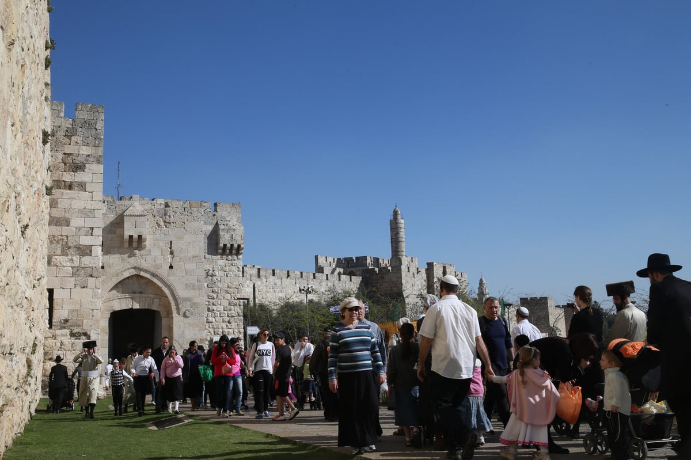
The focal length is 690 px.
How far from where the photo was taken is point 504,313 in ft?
125

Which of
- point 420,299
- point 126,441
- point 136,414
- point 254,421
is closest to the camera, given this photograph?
point 126,441

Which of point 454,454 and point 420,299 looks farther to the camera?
point 420,299

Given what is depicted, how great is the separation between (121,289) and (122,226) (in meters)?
1.74

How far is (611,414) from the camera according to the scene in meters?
5.11

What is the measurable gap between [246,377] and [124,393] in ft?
9.58

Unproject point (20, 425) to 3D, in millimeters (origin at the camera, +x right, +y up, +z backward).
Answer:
(-3931, -2361, -8320)

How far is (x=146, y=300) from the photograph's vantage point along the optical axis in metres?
19.2

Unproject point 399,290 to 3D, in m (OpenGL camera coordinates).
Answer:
(4.04, -4.53, -51.56)

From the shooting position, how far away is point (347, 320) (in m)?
6.13

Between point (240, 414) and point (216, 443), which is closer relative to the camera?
point (216, 443)

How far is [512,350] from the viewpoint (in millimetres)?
6883

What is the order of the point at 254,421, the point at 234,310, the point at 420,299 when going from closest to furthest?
the point at 254,421 → the point at 234,310 → the point at 420,299

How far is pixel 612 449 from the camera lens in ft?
16.4

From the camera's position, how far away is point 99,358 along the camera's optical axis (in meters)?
11.9

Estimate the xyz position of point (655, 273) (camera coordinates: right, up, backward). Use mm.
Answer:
(2075, -293, -4613)

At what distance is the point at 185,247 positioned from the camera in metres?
19.5

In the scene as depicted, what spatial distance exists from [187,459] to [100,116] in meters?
11.9

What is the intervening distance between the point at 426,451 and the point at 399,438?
109 cm

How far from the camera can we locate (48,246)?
49.0 ft

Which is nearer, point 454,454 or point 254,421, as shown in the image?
point 454,454

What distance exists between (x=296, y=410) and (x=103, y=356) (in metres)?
9.49

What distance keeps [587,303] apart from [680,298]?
6.53 feet
